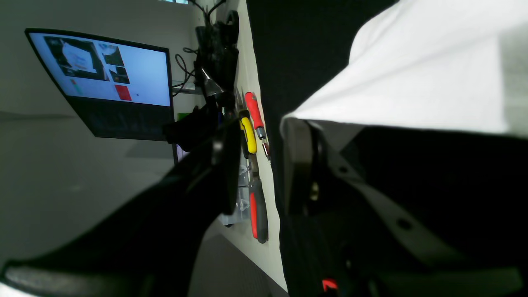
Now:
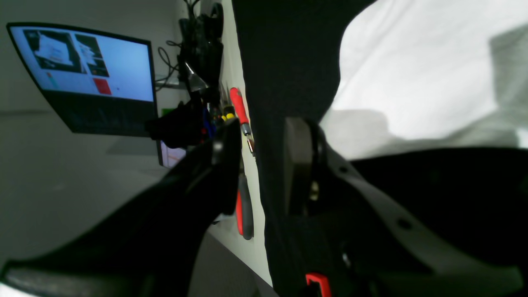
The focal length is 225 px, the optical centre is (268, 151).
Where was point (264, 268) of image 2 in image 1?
[278, 272]
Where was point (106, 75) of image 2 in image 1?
[127, 82]
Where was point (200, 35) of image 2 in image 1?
[216, 41]
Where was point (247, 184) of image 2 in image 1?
[262, 188]
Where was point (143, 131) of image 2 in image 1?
[160, 135]
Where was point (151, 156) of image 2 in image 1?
[167, 159]
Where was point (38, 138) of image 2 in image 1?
[62, 141]
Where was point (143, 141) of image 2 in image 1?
[160, 144]
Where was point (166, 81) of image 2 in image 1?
[183, 86]
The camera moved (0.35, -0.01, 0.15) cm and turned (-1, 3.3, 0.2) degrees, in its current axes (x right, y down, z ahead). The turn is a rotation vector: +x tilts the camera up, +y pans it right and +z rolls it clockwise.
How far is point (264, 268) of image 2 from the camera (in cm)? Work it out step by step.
Match in image 1: (278, 272)
Lens distortion: small
Corrected for the turn = (278, 272) rotated by (1, -3.3, -0.2) degrees = (265, 267)
Parallax in x = 265 - 264 = 1 px, too small to triangulate
Depth ≈ 37.4 cm
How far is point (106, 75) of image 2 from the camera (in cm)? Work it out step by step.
Match in image 1: (127, 82)
Lens distortion: small
Corrected for the turn = (127, 82) rotated by (1, -3.3, -0.2) degrees = (107, 75)
Parallax in x = 107 - 106 = 1 px, too small to triangulate
Depth ≈ 81.1 cm
